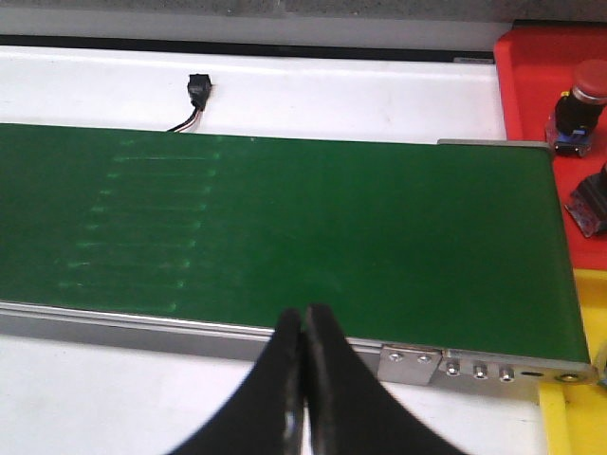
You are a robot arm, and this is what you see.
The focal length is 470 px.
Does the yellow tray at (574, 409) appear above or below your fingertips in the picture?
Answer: below
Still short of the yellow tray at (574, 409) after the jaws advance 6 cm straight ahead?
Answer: yes
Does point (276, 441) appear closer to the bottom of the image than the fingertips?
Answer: yes
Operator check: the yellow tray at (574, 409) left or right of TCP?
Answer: right
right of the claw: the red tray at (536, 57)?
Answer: yes
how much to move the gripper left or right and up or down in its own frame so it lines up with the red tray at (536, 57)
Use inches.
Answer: right 8.8 in, up 2.2 in
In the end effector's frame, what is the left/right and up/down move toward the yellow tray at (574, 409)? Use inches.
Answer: right 6.7 in, down 5.9 in
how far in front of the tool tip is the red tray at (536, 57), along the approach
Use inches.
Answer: 15.2 in
